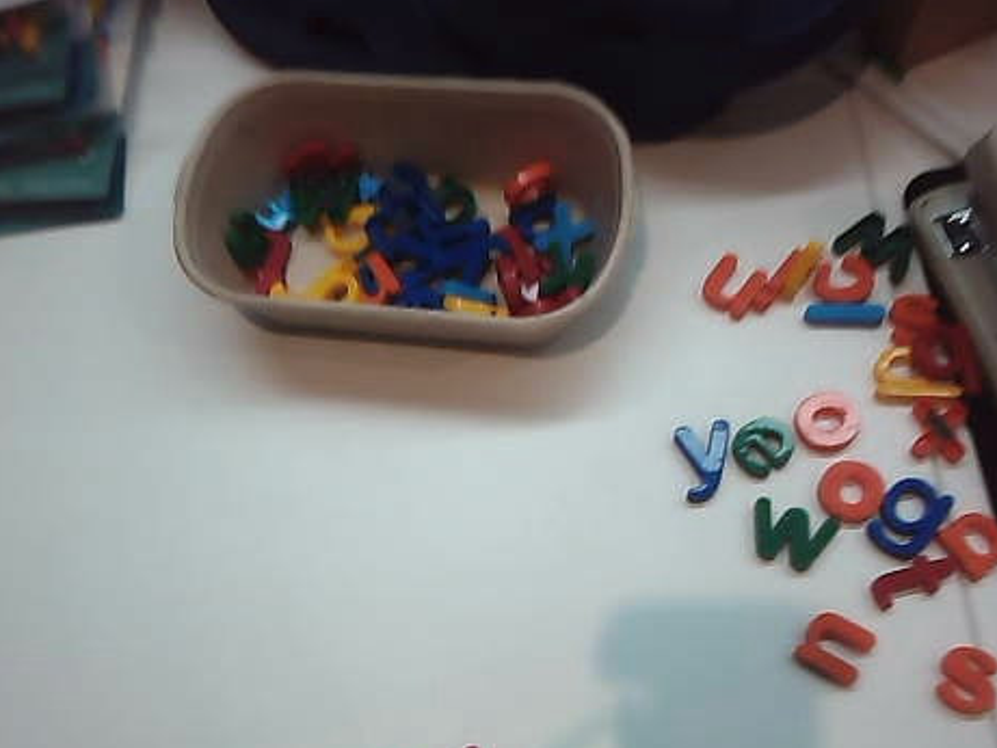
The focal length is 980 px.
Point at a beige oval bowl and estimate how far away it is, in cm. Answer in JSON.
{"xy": [470, 128], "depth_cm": 43.5}
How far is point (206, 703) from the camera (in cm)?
39.7
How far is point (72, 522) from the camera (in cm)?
43.0
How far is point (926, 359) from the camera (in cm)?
40.1
